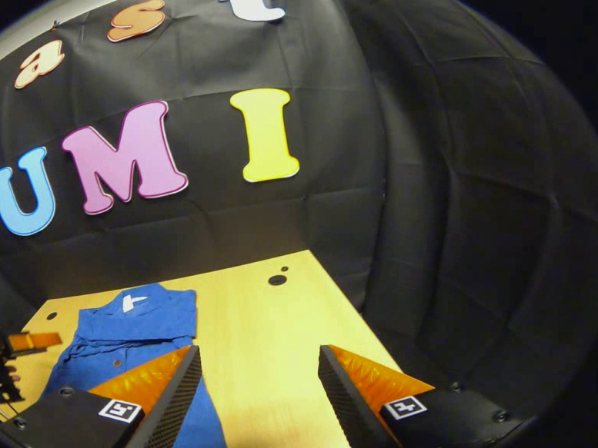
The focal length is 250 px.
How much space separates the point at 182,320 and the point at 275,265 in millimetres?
366

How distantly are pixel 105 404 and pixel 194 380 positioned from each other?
0.214ft

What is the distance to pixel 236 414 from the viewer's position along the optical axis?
0.888 feet

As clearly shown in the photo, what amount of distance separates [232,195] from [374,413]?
0.696m

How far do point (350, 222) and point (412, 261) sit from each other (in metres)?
0.271

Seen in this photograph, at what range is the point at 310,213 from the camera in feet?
2.633

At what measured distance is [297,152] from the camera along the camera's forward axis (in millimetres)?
710

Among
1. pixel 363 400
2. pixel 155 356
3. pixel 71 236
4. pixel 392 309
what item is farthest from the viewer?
pixel 392 309

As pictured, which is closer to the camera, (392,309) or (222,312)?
(222,312)

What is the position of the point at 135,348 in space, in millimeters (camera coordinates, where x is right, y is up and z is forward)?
(-368, -328, 406)

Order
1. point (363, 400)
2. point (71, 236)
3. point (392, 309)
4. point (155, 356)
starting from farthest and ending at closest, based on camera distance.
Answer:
point (392, 309) → point (71, 236) → point (155, 356) → point (363, 400)

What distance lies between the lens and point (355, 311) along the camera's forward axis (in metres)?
0.513

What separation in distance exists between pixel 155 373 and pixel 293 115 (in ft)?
2.429

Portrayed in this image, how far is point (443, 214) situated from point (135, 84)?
99.2cm

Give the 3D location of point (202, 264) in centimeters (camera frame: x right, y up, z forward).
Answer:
(-32.1, -15.3, 76.2)

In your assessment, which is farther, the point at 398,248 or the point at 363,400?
the point at 398,248

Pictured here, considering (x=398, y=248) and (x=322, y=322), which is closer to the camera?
(x=322, y=322)

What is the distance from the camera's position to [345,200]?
81.9 cm

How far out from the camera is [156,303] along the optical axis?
593 millimetres

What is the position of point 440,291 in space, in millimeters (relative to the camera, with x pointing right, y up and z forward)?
(480, -231, 684)

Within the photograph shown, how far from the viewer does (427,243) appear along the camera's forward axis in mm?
724

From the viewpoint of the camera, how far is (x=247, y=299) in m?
0.611

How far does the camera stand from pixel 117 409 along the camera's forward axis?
4.2 centimetres
